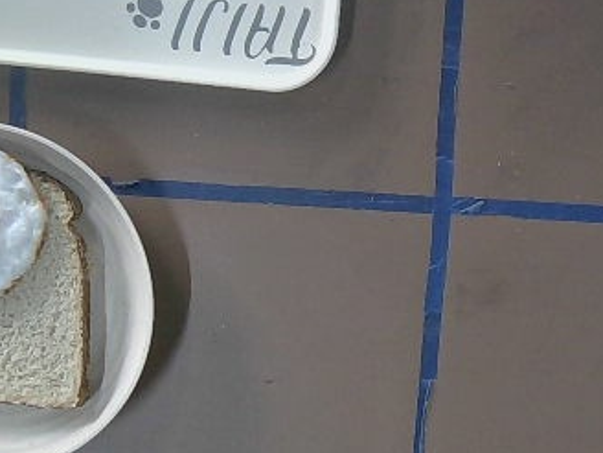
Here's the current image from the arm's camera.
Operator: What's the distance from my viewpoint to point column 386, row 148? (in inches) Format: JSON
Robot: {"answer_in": 18.9}
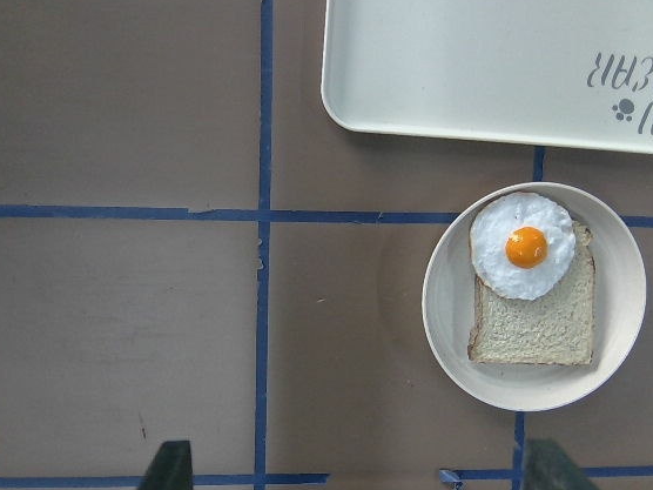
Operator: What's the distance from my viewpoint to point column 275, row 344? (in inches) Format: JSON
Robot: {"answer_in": 18.8}
